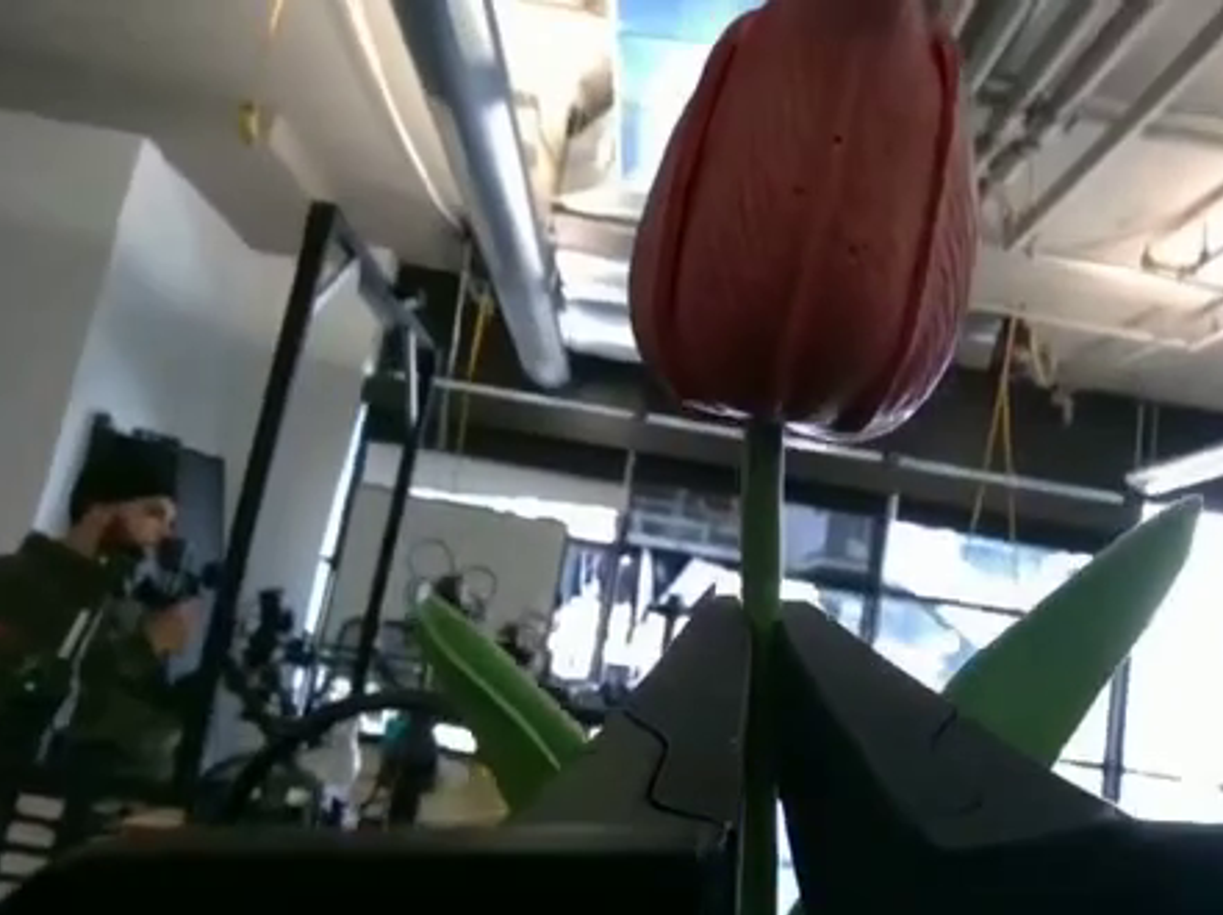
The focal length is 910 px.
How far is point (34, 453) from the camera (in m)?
3.305
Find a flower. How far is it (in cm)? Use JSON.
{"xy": [797, 223], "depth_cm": 9.5}
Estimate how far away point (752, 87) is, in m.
0.097
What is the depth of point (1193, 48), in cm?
229.4
